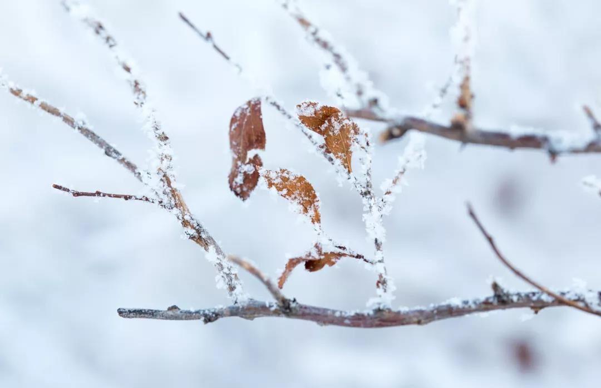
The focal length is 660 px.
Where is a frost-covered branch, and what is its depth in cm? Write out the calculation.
Position in the image: (352, 178)
Edges: (181, 13), (393, 296)
Apparent size = sqrt((393 - 181)^2 + (296 - 13)^2) = 354 px
Real size ≈ 11.0 cm
Depth = focal length * real size / apparent size = 660 * 11.0 / 354 = 20.5 cm
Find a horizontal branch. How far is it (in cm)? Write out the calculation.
Position in the image: (103, 195)
Edges: (52, 186), (156, 201)
Apparent size = sqrt((156 - 52)^2 + (201 - 186)^2) = 105 px
Real size ≈ 3.3 cm
Depth = focal length * real size / apparent size = 660 * 3.3 / 105 = 20.7 cm
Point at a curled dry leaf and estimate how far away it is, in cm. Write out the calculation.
Position in the image: (244, 145)
Edges: (242, 200), (250, 101)
Apparent size = sqrt((250 - 242)^2 + (200 - 101)^2) = 99 px
Real size ≈ 3.2 cm
Depth = focal length * real size / apparent size = 660 * 3.2 / 99 = 21.3 cm
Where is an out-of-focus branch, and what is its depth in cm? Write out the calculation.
Position in the image: (74, 126)
Edges: (7, 82), (141, 173)
Apparent size = sqrt((141 - 7)^2 + (173 - 82)^2) = 162 px
Real size ≈ 4.9 cm
Depth = focal length * real size / apparent size = 660 * 4.9 / 162 = 20.0 cm
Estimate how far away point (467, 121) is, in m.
0.154
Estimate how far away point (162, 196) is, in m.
0.211
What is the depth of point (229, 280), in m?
0.213
